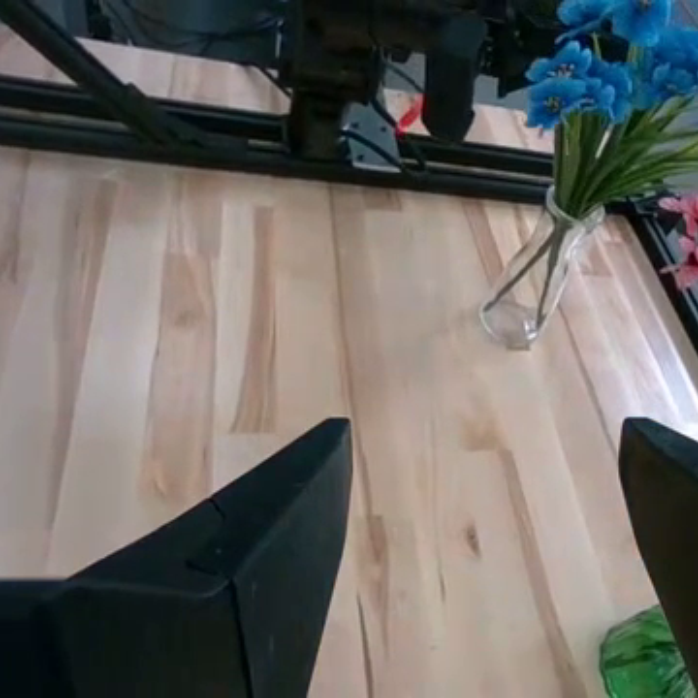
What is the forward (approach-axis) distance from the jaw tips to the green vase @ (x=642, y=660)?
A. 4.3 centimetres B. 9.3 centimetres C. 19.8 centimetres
C. 19.8 centimetres
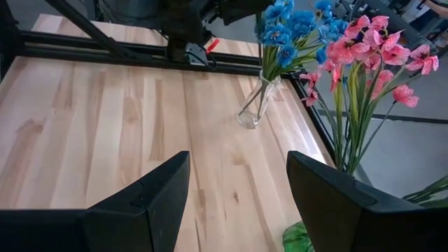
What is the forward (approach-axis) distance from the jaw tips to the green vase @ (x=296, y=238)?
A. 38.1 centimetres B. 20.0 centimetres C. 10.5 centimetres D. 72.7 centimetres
B. 20.0 centimetres
